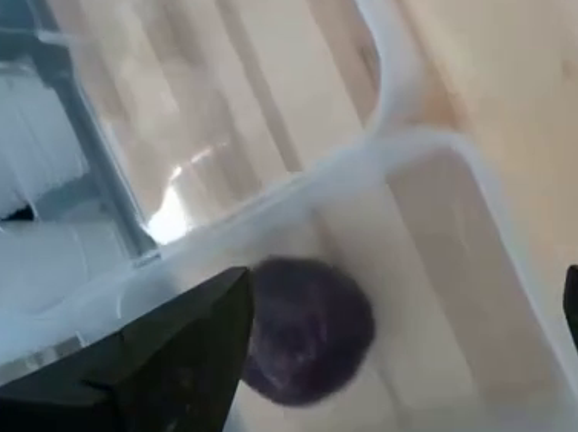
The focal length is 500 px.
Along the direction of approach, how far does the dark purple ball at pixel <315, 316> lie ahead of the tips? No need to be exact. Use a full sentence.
In the gripper's forward direction, the gap from the tips to the dark purple ball at pixel <315, 316> measures 7 centimetres.
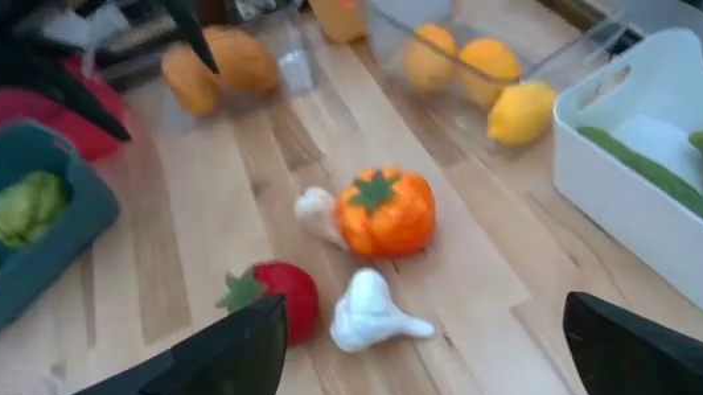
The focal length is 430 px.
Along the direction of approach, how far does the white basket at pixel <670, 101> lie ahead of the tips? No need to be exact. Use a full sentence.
In the gripper's forward direction, the gap from the tips to the white basket at pixel <670, 101> measures 30 centimetres.
